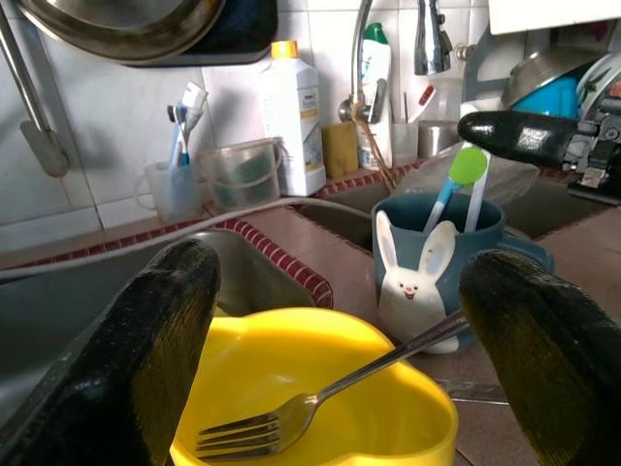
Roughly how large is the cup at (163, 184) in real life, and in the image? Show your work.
Actual span ~ 9.2 cm
Edge pixels: (159, 162), (172, 222)
Span in pixels = sqrt((172 - 159)**2 + (222 - 162)**2) = 61 px
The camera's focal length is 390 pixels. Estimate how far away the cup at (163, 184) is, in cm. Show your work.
Depth = focal length * actual span / span in pixels = 390 * 9.2 / 61 = 58.8 cm
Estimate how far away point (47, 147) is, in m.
0.454
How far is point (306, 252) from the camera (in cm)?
44.2
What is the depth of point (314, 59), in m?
0.674
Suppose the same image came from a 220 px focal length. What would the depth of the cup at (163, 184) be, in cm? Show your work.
Depth = focal length * actual span / span in pixels = 220 * 9.2 / 61 = 33.2 cm
